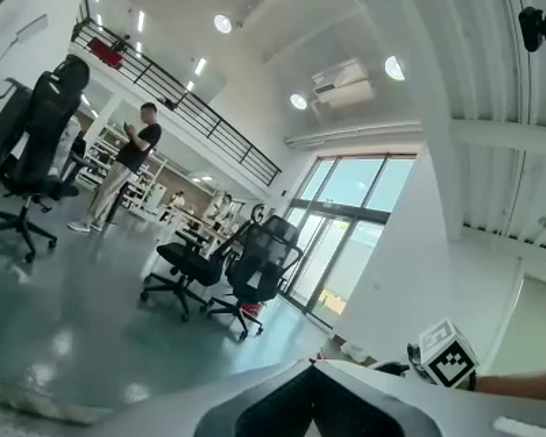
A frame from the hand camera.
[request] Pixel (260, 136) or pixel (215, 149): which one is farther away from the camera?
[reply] pixel (260, 136)
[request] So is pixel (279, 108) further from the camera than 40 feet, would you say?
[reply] nope
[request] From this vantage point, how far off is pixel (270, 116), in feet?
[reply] 21.3
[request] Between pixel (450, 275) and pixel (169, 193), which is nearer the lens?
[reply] pixel (450, 275)
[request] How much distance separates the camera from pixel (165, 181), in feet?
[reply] 18.8
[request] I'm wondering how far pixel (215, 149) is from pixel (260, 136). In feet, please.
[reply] 5.6
